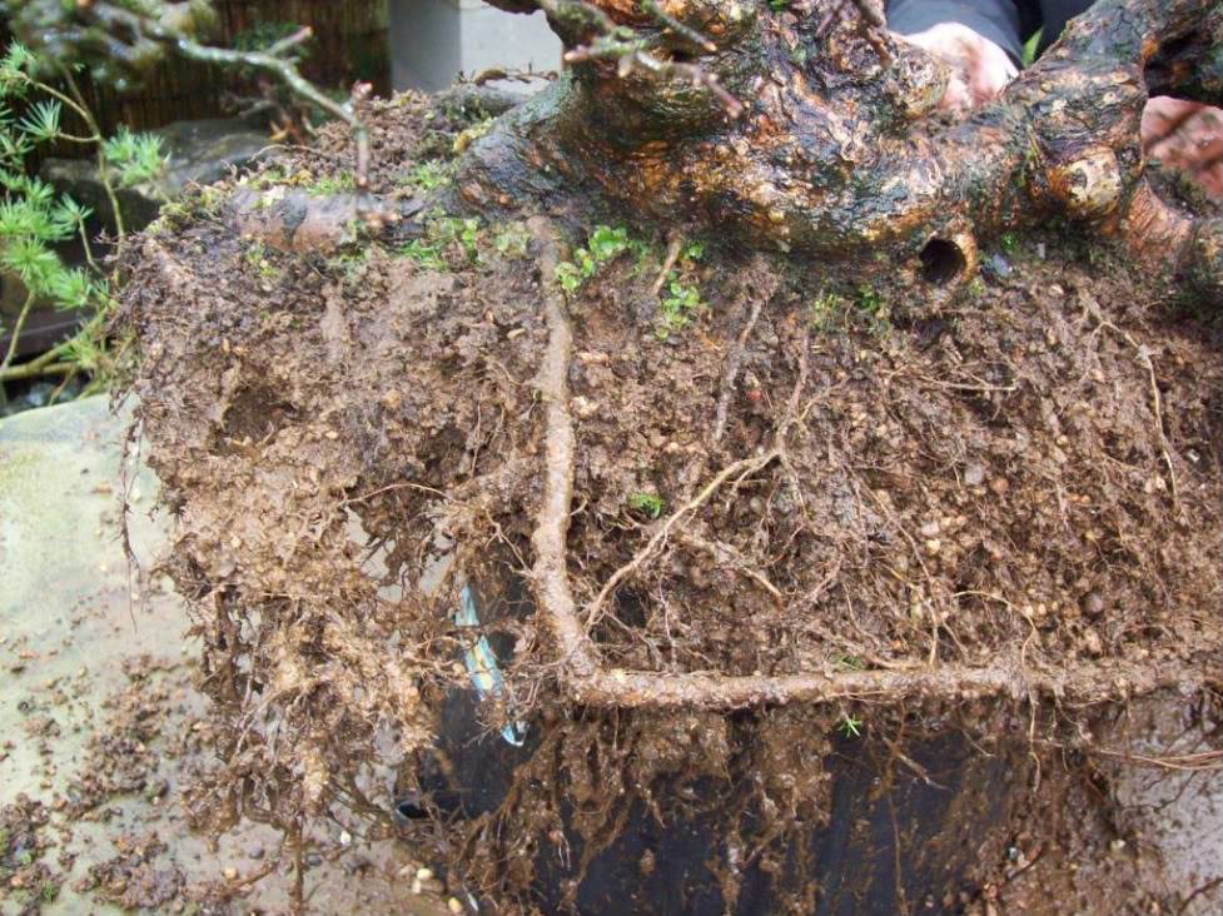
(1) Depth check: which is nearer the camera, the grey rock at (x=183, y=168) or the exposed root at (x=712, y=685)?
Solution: The exposed root.
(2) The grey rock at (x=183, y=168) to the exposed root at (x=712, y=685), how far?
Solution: 1171 millimetres.
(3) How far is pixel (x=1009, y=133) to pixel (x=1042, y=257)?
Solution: 69 millimetres.
